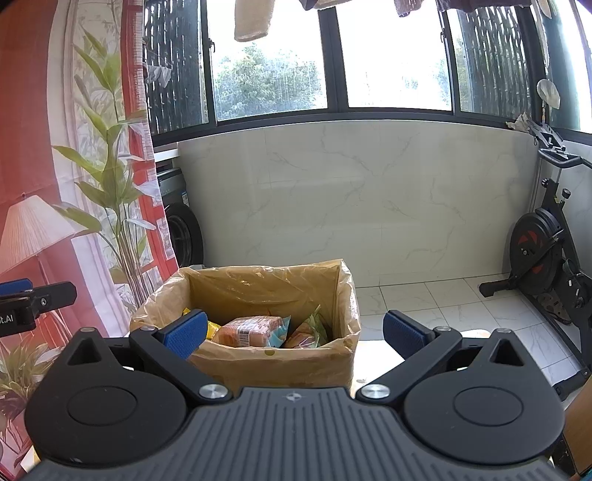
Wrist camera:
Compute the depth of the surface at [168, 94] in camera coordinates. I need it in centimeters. 150
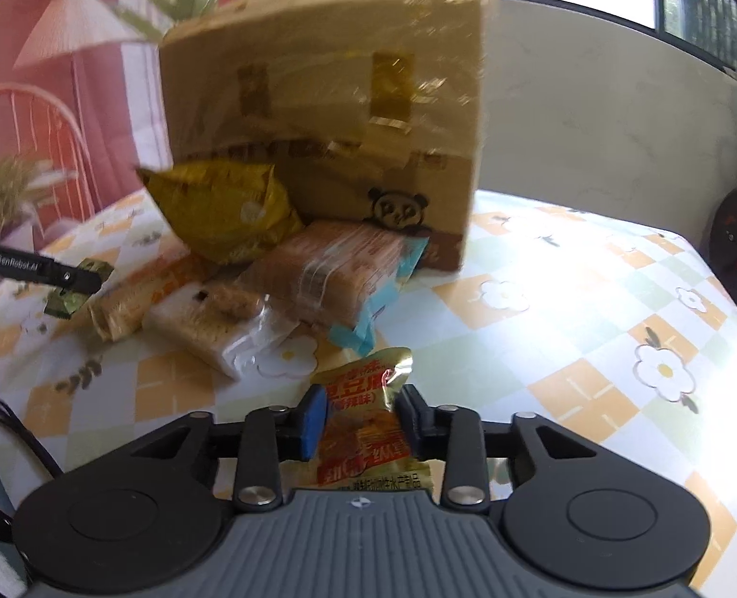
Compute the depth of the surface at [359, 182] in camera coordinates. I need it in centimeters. 26
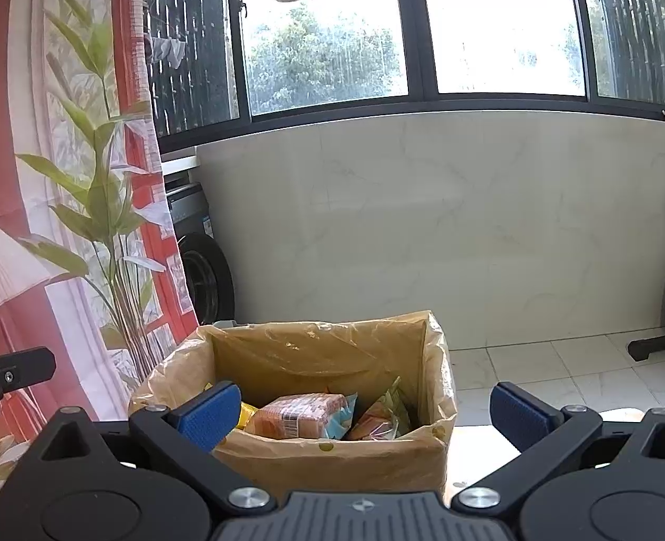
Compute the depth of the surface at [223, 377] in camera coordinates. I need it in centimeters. 50
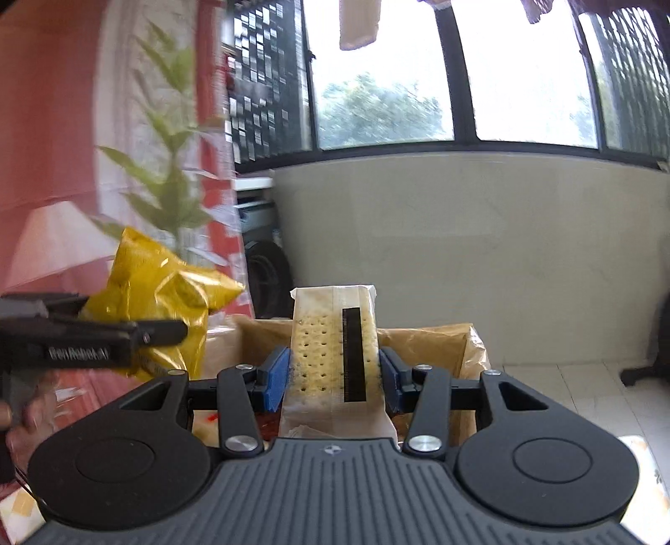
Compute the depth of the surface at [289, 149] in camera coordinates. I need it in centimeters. 159
